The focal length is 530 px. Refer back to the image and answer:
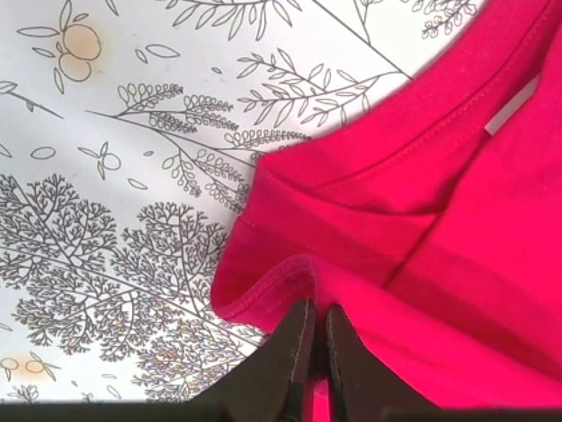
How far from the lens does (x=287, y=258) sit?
0.19m

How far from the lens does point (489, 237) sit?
0.20 m

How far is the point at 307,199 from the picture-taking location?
18.2 centimetres

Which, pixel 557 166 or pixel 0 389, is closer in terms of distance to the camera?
pixel 557 166

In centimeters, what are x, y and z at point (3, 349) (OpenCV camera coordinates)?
(-10.7, 5.3, 20.6)

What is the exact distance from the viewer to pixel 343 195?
0.603 ft

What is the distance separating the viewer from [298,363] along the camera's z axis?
9.5 centimetres

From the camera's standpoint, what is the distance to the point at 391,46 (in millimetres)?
165

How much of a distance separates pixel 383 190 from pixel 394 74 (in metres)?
0.04

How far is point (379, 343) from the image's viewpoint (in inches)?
7.15

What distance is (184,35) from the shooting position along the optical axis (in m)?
0.16

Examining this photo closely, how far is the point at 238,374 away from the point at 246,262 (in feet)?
0.34

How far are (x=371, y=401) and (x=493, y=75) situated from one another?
13.1cm

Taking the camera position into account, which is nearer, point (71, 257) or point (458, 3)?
point (458, 3)

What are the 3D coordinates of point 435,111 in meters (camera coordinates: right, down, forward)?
(0.052, -0.033, 0.174)

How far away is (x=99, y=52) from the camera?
0.517ft

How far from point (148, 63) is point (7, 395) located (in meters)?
0.15

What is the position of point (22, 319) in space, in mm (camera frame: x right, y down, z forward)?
(-96, 41, 200)

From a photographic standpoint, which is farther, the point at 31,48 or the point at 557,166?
the point at 557,166

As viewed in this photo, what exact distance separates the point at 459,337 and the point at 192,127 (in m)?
0.13

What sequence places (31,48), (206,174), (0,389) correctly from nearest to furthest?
(31,48)
(206,174)
(0,389)

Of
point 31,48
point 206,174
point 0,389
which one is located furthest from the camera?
point 0,389
